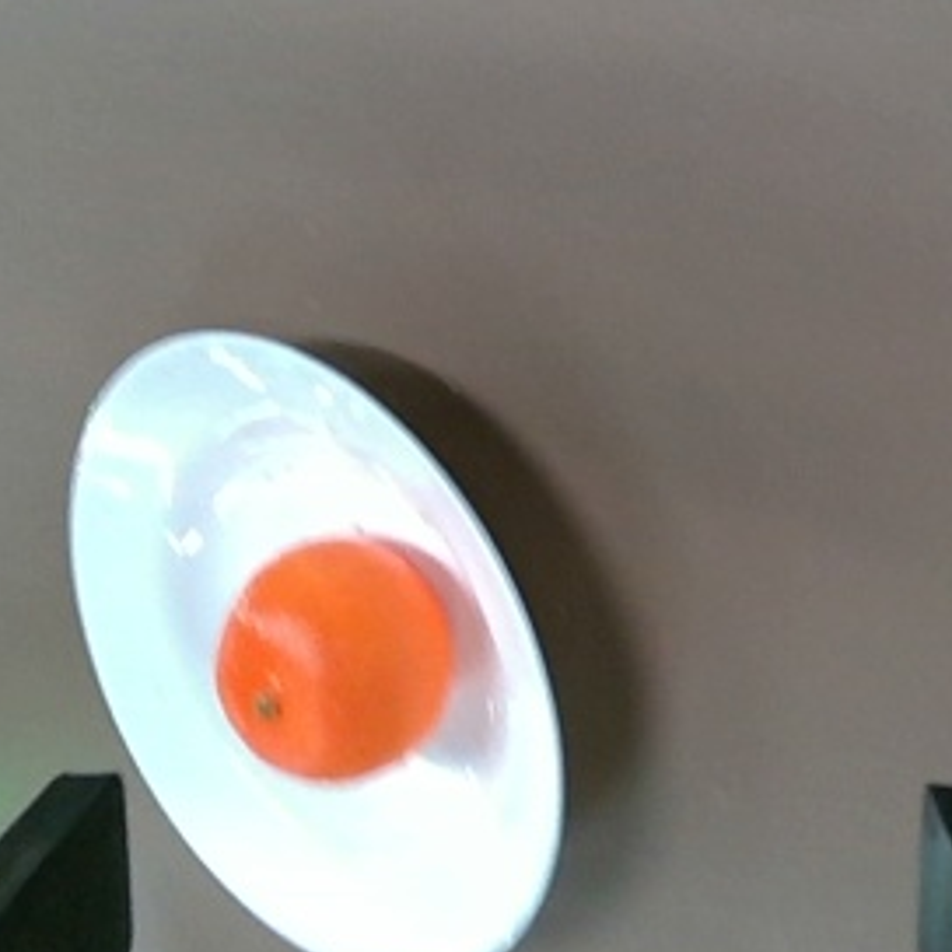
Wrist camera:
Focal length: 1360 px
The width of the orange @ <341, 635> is 7.0 cm.
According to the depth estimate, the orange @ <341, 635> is 39.9 cm from the camera.
